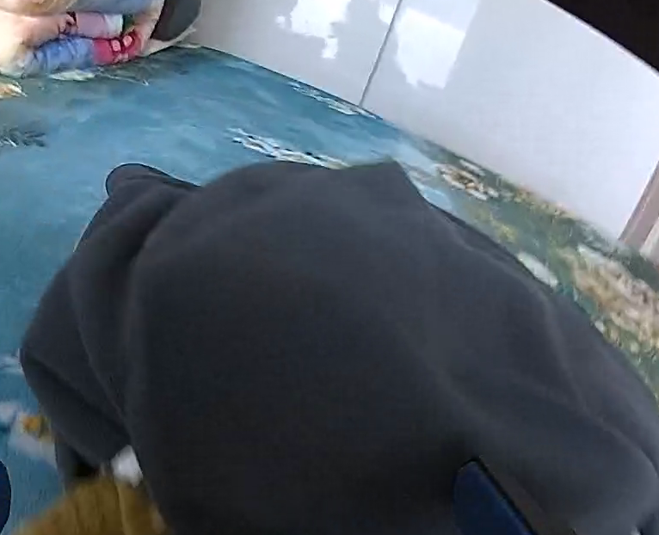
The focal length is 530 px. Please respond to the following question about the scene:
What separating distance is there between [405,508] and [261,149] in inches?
27.61

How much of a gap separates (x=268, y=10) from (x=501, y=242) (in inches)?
43.53

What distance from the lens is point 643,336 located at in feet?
2.576

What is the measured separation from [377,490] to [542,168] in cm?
175.5

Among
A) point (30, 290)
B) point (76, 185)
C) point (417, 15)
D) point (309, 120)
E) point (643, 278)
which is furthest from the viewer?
point (417, 15)

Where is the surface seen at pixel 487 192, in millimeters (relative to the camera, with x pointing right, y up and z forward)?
(353, 167, 1139)

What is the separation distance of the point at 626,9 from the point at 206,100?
4.837 feet

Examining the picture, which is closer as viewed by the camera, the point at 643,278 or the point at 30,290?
the point at 30,290

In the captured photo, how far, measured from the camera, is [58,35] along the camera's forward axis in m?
0.752

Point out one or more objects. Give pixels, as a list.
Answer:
- dark hoodie (344, 368)

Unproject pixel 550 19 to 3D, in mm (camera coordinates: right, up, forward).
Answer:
(739, 792, 1481)

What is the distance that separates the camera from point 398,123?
1653 millimetres

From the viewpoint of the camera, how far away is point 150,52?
110.3cm

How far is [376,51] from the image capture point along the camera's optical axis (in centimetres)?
156.6

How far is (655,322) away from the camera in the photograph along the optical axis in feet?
2.986

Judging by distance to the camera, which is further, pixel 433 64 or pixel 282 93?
pixel 433 64

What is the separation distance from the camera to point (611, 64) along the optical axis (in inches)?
59.69

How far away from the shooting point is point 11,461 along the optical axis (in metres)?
0.209
